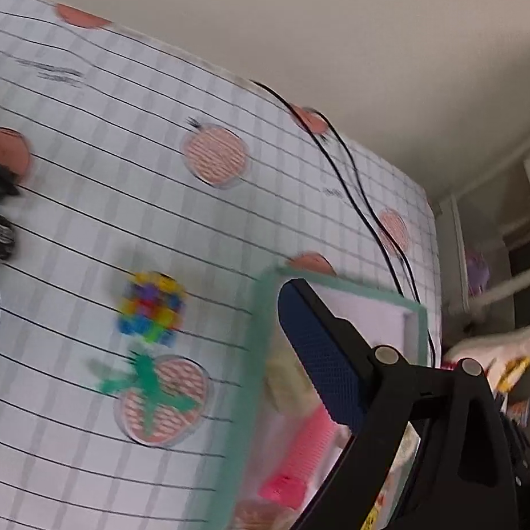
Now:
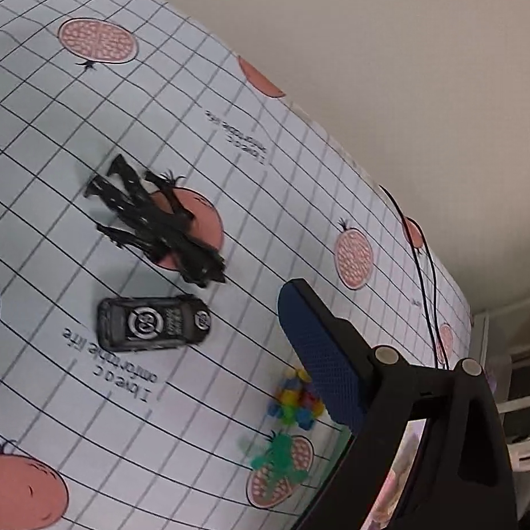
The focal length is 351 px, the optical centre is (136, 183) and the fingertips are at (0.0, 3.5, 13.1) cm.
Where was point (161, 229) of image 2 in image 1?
out of view
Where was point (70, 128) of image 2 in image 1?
out of view
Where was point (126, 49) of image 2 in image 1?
out of view
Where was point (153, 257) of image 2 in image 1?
out of view
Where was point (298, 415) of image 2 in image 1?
[157, 331]
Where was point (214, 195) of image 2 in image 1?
[22, 125]
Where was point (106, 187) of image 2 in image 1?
out of view
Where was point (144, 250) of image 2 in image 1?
out of view
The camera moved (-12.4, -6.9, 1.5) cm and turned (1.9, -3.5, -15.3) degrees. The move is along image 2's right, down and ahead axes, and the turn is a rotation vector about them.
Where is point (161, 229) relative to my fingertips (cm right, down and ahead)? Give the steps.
Same point in image 1: out of view, so can't triangulate
Depth by eye ~ 21.8 cm
Right of the camera = (x - centre x) * depth / focal length = (161 - 136) * 21.8 / 351 = 1.6 cm
Down from the camera = (y - centre y) * depth / focal length = (229 - 183) * 21.8 / 351 = 2.9 cm
Offset = (right, down, depth) - fingertips = (1.6, 2.9, 21.8) - (0.0, 3.5, 13.1) = (1.6, -0.6, 8.7) cm
Between the fingers? no
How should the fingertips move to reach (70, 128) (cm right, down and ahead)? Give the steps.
Same point in image 1: out of view, so can't triangulate
Depth by eye ~ 25.4 cm
Right of the camera = (x - centre x) * depth / focal length = (70 - 136) * 25.4 / 351 = -4.8 cm
Down from the camera = (y - centre y) * depth / focal length = (128 - 183) * 25.4 / 351 = -4.0 cm
Offset = (right, down, depth) - fingertips = (-4.8, -4.0, 25.4) - (0.0, 3.5, 13.1) = (-4.8, -7.5, 12.3) cm
Between the fingers? no
